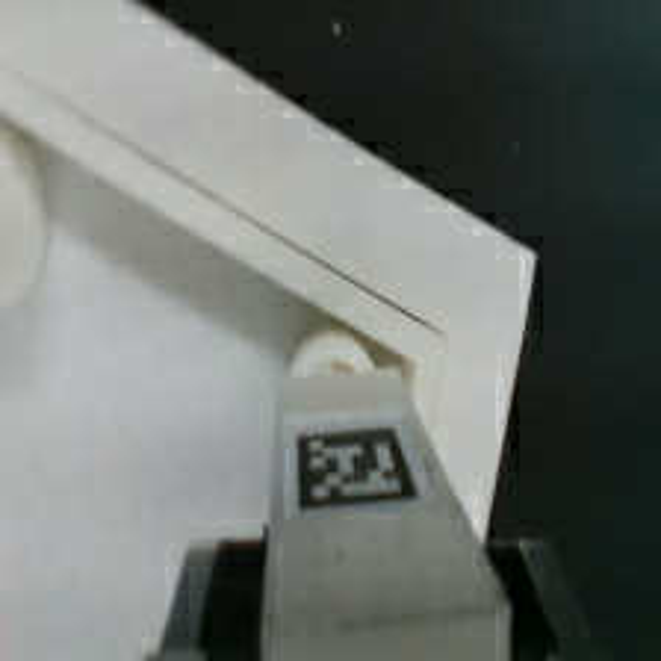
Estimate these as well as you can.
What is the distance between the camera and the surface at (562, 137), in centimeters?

15.7 centimeters

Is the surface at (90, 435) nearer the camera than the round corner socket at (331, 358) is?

No

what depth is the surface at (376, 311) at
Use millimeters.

129 millimeters

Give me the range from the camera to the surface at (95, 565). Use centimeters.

15.5 centimeters

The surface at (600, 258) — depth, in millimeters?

159 millimeters

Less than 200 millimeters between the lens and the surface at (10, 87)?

Yes

